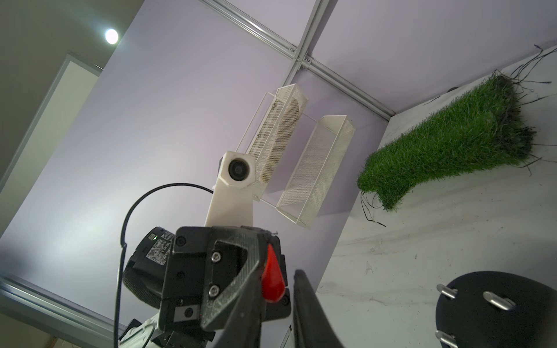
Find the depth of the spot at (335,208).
approx. 28.1 inches

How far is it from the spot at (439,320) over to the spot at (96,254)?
approx. 33.2 inches

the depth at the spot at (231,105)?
approx. 26.5 inches

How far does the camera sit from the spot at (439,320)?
approx. 8.2 inches

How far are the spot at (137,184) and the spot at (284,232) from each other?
approx. 20.0 inches

